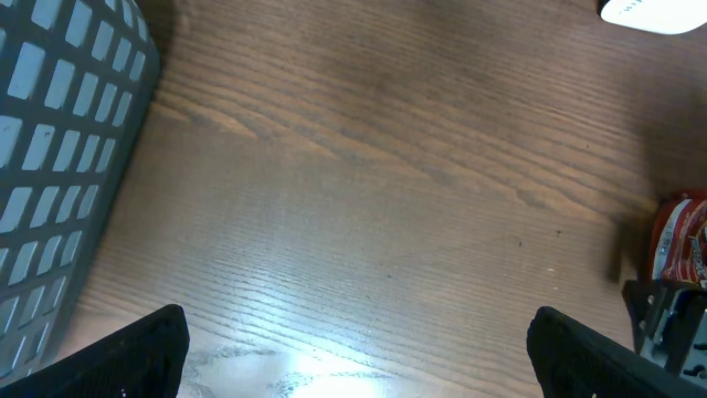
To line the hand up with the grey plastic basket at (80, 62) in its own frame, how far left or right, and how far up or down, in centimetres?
It's 15.8 cm left and 5.3 cm up.

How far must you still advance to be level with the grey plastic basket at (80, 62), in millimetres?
Something like 146 mm.

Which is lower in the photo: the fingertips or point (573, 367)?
In the photo, point (573, 367) appears lower than the fingertips.

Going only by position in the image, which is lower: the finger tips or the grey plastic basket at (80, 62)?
The finger tips are lower in the image.

